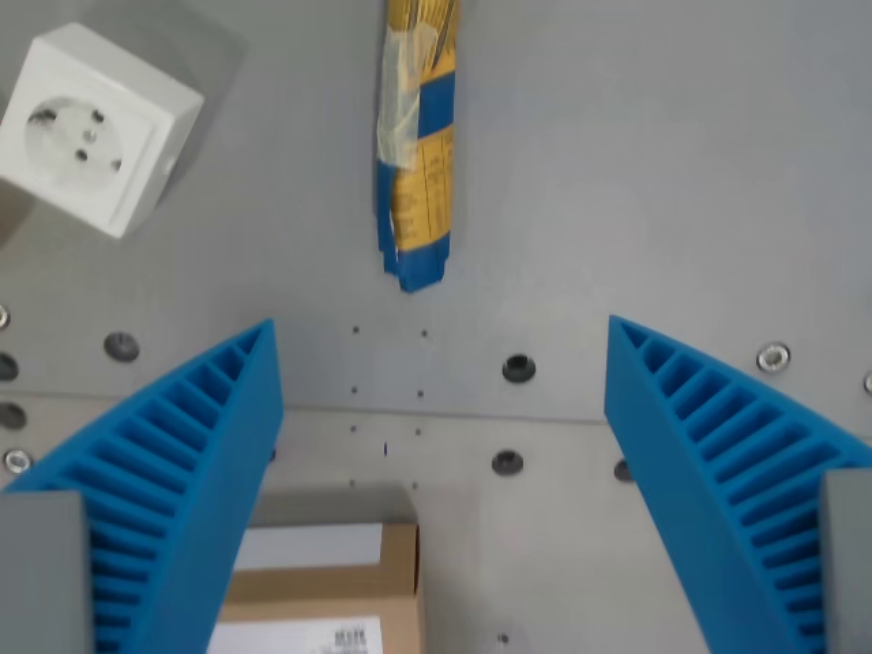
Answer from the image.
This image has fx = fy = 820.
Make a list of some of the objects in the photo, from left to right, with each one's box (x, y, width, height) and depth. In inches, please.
1. white power socket: [0, 23, 203, 214]; 13.9 in
2. cardboard box: [208, 525, 217, 129]; 17.1 in
3. yellow and blue packet: [376, 0, 83, 293]; 13.8 in

